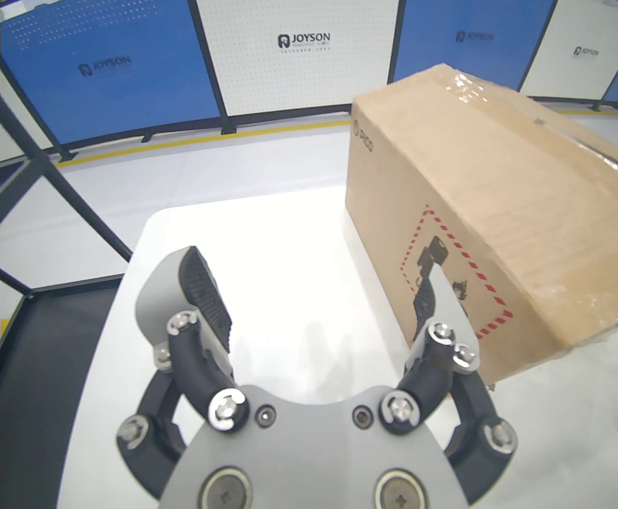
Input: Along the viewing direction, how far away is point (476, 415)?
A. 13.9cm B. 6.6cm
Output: B
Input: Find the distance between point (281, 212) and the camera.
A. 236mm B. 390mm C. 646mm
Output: B
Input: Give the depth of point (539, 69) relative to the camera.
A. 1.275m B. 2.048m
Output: B
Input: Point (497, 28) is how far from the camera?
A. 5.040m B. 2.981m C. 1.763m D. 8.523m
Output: C
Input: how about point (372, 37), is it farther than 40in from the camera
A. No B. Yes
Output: B
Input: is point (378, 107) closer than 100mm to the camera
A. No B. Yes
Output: A
